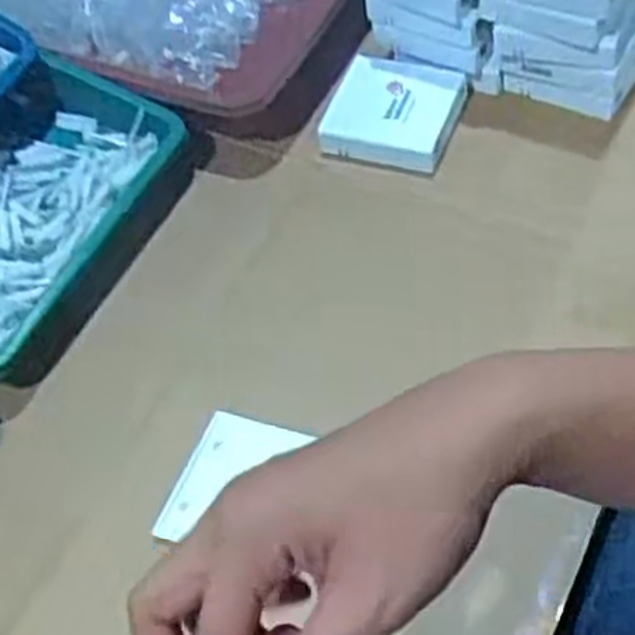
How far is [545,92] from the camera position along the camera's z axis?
68.9 centimetres

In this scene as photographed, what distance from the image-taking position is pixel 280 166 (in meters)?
0.69

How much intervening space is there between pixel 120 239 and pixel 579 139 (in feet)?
1.06

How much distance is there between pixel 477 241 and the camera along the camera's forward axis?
640 millimetres

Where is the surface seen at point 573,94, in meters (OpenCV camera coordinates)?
(0.180, -0.154, 0.677)

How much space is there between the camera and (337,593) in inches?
11.69

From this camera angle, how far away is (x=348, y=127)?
2.239 ft

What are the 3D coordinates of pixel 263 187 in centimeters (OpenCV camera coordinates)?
(-3.6, -8.8, 69.0)

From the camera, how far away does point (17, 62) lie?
684 mm

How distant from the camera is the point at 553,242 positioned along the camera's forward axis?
625 millimetres

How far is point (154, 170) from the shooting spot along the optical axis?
675mm

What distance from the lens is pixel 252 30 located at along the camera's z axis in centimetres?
75.6

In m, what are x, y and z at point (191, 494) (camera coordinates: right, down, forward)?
(-0.070, 0.100, 0.533)

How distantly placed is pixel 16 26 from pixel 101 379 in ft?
0.85

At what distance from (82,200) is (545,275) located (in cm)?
30.8

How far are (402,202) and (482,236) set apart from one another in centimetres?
6.4
